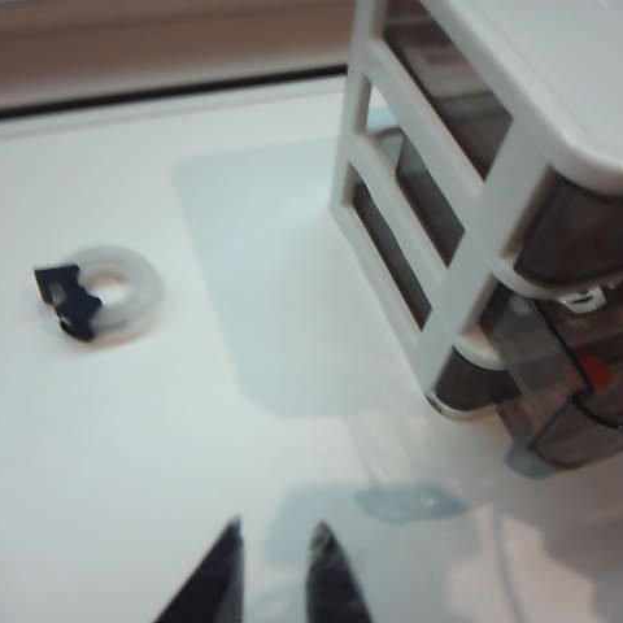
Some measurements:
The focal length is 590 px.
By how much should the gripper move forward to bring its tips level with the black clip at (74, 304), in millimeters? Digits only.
185

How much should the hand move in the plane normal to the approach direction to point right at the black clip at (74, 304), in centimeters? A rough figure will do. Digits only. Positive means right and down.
(-12, 5)

